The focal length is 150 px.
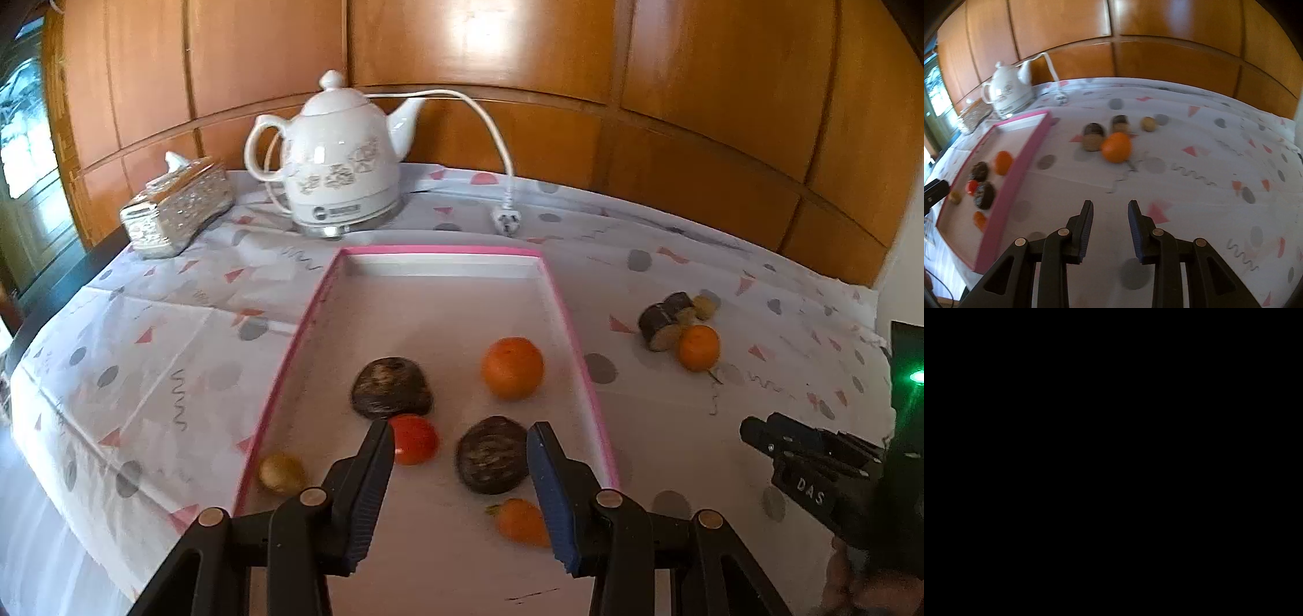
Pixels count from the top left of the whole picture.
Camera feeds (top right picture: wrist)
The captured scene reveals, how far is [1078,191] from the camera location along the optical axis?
16.9 cm

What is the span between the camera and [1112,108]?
287 millimetres

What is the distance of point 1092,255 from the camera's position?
118 millimetres

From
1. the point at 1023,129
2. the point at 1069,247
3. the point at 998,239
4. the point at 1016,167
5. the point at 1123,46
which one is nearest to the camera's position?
the point at 1069,247

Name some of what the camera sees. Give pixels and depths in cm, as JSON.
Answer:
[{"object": "pink tray", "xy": [1019, 171], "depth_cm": 17.5}]

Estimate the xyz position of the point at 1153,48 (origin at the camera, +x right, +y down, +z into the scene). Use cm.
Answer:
(11.8, -31.9, 29.0)

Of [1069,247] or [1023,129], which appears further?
[1023,129]

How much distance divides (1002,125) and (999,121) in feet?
0.470

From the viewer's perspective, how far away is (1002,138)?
274 mm

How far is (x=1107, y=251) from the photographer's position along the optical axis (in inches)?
4.76

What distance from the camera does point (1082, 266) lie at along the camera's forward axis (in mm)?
110

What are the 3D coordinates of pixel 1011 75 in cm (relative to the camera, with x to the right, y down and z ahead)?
(-29.3, -26.8, 29.8)

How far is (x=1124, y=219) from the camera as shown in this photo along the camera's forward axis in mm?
143

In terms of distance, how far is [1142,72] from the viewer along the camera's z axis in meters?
0.355

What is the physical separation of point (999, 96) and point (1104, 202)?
435 millimetres

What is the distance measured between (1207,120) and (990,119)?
0.703m

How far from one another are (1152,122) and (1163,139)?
34 millimetres

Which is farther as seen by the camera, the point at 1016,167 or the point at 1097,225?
the point at 1016,167
